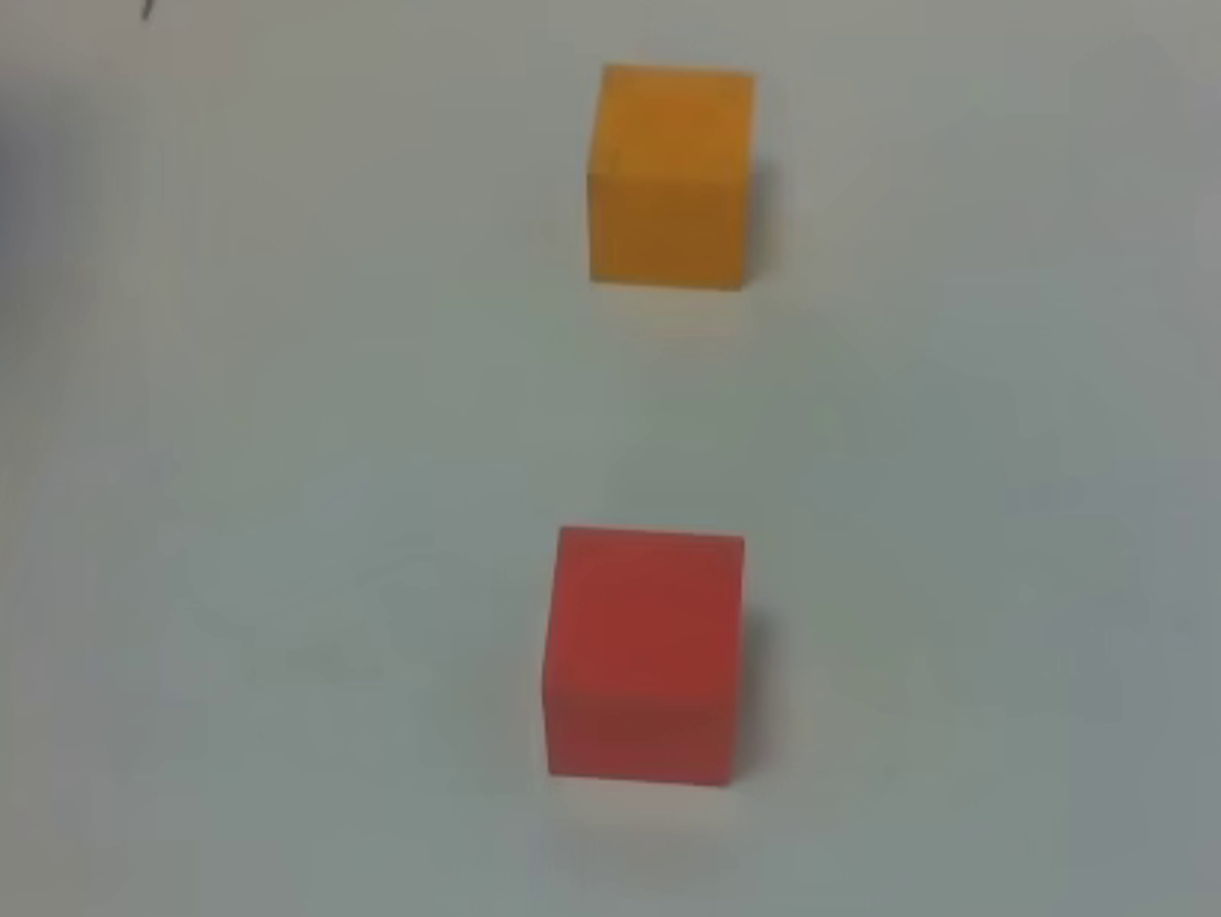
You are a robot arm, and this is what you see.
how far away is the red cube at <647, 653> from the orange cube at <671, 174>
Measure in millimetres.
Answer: approx 143 millimetres
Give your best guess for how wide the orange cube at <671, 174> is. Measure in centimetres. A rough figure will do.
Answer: About 4 centimetres.
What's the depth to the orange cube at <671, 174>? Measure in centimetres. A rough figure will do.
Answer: 45 centimetres from the camera.
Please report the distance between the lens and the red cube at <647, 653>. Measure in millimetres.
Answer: 368 millimetres, roughly.
